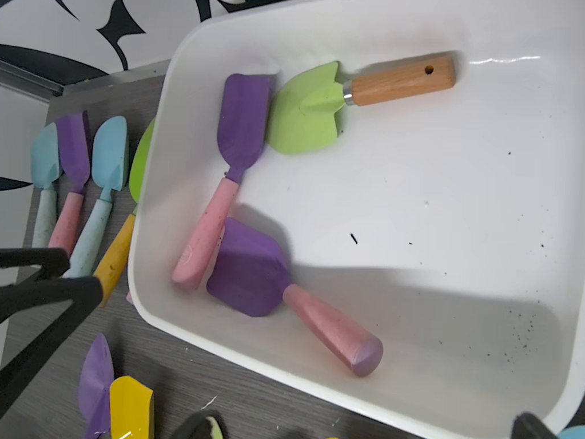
### Nearer to camera: the surface at 262,307, or the surface at 425,50? Use a full sentence.
Comparing how far the surface at 262,307 and the surface at 425,50 are from the camera, the nearer is the surface at 425,50.

### The surface at 262,307 from the surface at 116,224, distance (cm)? Reply in plain English.
Straight-line distance, the surface at 262,307 to the surface at 116,224: 26.7 cm.

### Need depth of the surface at 150,376 from the camera. (Unit: cm) Use a full sentence.
In camera coordinates, the surface at 150,376 has a depth of 45.5 cm.

### depth of the surface at 234,184
(Unit: cm) Use a full sentence.
From where the picture was taken, the surface at 234,184 is about 39.3 cm away.

### Depth reading at the surface at 136,15 (cm)? Use a full sentence.
Seen from the camera, the surface at 136,15 lies at a depth of 47.9 cm.

